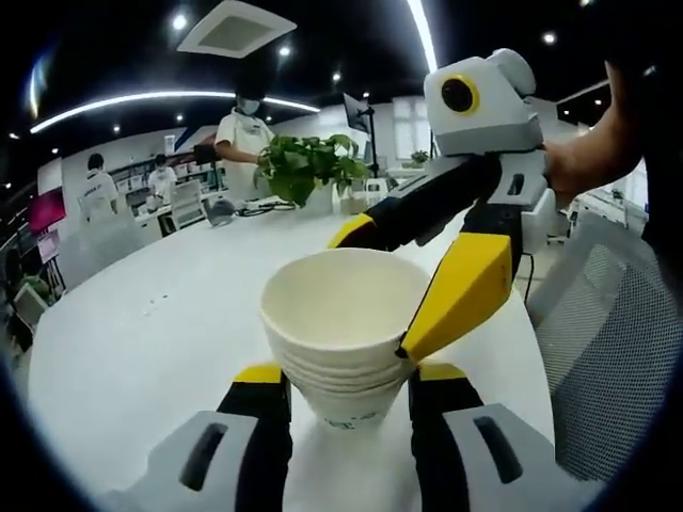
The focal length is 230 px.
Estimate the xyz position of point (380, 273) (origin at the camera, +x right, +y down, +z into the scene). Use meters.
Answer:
(0.017, 0.009, 0.110)

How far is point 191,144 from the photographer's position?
4174 mm

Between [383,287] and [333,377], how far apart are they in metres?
0.052

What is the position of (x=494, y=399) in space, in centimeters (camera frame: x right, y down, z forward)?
(13.7, 13.4, 14.3)

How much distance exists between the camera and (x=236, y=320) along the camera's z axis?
0.281 m

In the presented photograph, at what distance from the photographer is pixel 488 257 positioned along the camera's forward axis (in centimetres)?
6.5

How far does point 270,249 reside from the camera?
526 millimetres

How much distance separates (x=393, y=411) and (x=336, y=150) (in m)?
0.721

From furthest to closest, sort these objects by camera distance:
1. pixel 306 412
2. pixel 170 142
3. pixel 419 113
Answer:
pixel 419 113 → pixel 170 142 → pixel 306 412

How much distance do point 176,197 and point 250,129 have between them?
1742 millimetres

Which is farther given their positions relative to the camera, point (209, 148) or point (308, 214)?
point (209, 148)

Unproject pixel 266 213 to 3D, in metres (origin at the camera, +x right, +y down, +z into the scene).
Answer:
(-0.342, -0.175, 0.912)

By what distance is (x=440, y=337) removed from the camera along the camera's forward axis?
67mm

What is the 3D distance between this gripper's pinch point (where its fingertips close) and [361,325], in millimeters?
25

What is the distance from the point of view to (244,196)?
128.7 cm

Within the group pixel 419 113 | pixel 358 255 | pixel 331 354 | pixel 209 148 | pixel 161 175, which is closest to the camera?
pixel 331 354

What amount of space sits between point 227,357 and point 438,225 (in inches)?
10.10

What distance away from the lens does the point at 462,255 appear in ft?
0.239

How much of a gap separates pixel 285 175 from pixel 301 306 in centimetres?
65.1

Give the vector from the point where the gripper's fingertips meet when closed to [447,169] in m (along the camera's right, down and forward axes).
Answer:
(0.071, -0.109, 0.010)

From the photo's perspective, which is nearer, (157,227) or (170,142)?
(157,227)

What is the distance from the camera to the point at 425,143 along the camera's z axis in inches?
193.42

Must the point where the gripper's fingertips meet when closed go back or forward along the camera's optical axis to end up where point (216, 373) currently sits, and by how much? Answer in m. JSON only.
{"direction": "forward", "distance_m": 0.069}

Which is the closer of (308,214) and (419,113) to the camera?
(308,214)

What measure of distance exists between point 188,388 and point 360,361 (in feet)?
0.764

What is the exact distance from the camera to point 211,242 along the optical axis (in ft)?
2.029

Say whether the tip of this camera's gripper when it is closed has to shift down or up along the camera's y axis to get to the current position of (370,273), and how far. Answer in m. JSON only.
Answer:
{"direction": "up", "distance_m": 0.041}
